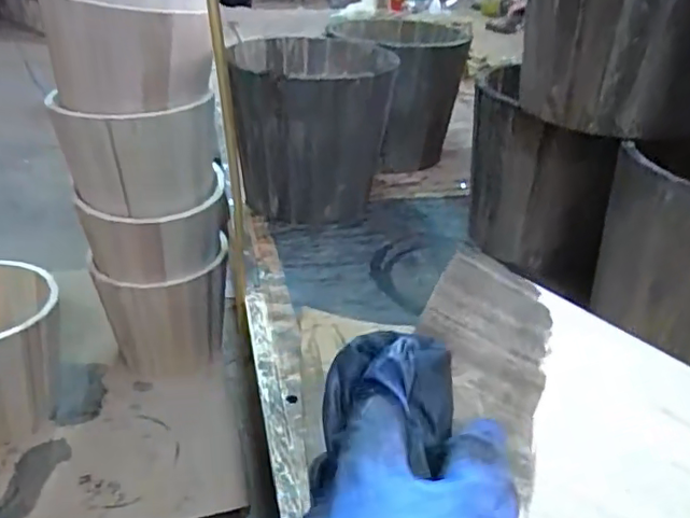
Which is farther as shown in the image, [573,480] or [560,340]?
[560,340]

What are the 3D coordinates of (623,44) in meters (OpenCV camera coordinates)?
(0.231, -0.176, 0.530)

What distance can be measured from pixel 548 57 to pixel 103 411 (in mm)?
816

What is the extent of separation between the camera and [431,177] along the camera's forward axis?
98.4 cm

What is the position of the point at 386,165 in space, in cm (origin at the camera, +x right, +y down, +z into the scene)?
(6.6, -14.7, 99.1)

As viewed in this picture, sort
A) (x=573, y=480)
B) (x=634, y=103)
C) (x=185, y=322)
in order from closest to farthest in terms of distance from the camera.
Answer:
(x=573, y=480) < (x=634, y=103) < (x=185, y=322)

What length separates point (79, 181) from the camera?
86.6 cm

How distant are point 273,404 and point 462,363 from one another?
0.362 meters

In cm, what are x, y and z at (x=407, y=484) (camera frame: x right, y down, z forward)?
(1.5, 5.5, 14.9)

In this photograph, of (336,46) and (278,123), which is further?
(336,46)

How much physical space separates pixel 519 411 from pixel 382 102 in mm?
574

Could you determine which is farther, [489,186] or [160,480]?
[160,480]

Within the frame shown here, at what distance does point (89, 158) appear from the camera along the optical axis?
844mm

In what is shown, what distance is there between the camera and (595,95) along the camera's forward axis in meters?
0.565

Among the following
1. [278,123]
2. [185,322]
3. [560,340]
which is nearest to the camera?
[560,340]

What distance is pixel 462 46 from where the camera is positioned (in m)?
0.900

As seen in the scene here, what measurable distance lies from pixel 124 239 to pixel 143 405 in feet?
0.950

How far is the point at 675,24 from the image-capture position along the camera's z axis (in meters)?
0.516

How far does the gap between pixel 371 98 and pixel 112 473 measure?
63.3 cm

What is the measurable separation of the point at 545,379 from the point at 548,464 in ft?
0.102

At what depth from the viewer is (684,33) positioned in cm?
52.5

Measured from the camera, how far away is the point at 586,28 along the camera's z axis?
0.545 m

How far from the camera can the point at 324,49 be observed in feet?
2.900
